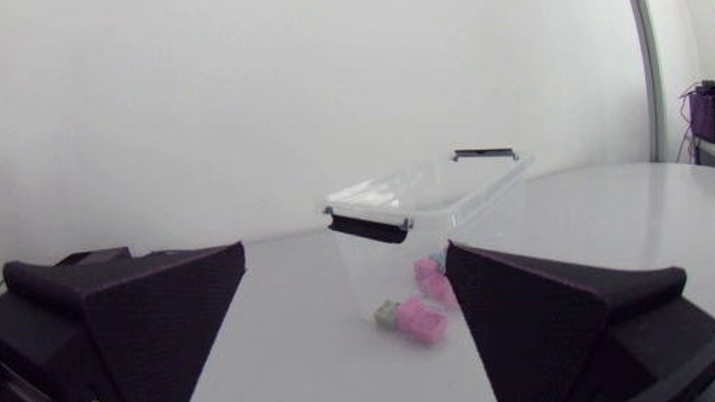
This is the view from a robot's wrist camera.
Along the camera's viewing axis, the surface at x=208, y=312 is 7.9 centimeters out.
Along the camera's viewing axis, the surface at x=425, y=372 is 30.8 centimeters out.
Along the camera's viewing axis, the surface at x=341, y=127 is 77.0 centimeters out.
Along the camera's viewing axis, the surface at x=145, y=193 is 72.2 centimeters out.
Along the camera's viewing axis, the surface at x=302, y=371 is 33.9 centimeters out.
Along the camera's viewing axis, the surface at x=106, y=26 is 58.7 centimeters out.
